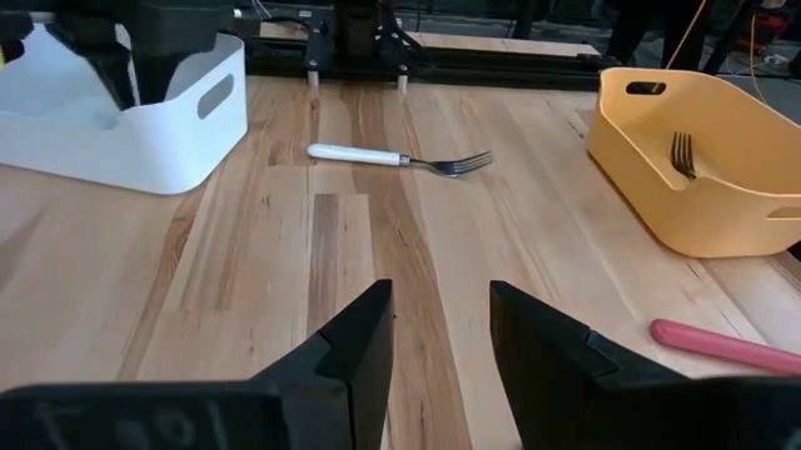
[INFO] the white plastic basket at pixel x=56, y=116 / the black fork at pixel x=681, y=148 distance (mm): 622
